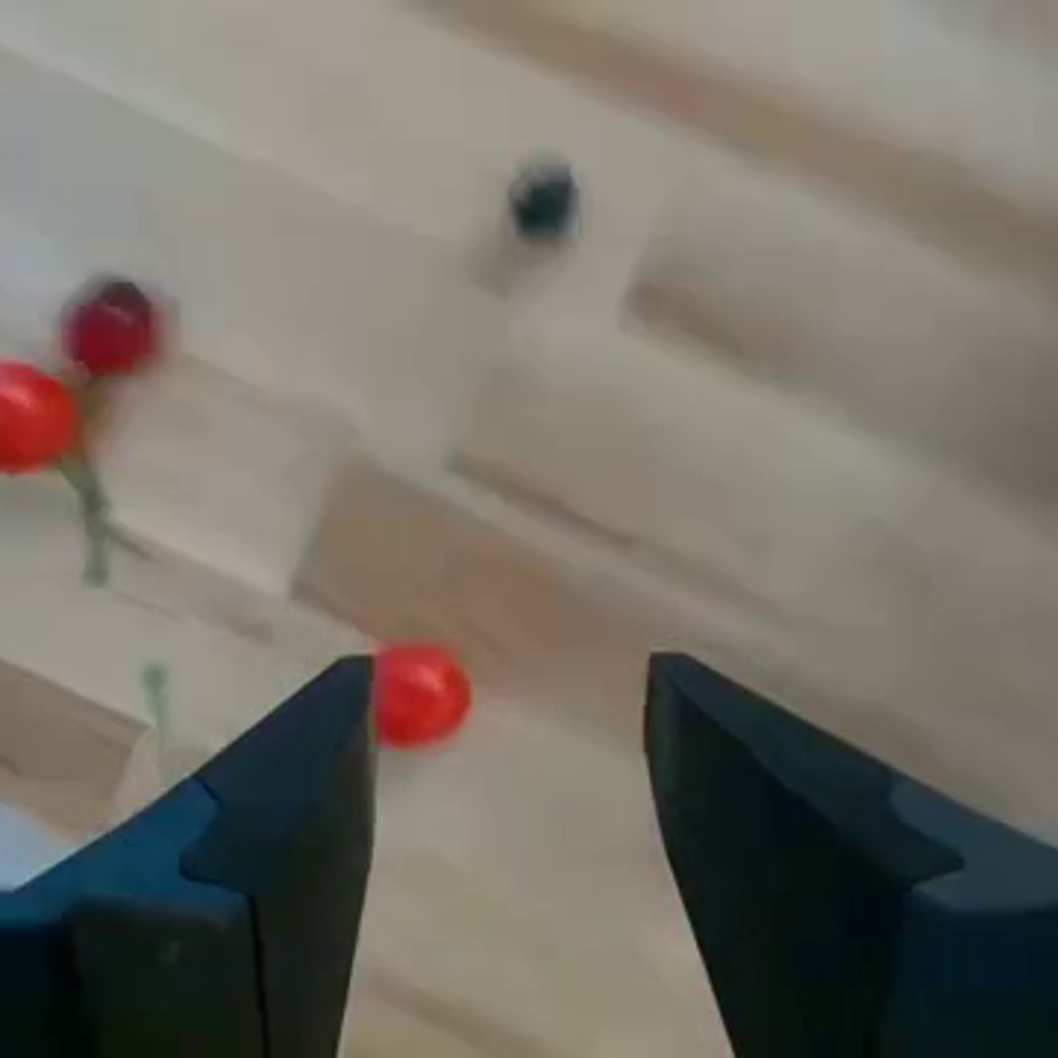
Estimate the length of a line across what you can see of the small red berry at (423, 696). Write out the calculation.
Actual span ≈ 2.4 cm
Edges: (423, 645), (423, 747)
Span in pixels = 747 - 645 = 102 px
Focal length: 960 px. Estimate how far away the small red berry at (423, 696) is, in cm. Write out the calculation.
Distance = focal length · actual span / span in pixels = 960 · 2.4 / 102 = 22.6 cm
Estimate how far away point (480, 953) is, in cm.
23.8
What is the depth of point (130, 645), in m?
0.23
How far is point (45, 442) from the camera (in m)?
0.21
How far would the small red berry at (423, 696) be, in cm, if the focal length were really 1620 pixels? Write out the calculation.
Distance = focal length · actual span / span in pixels = 1620 · 2.4 / 102 = 38.1 cm
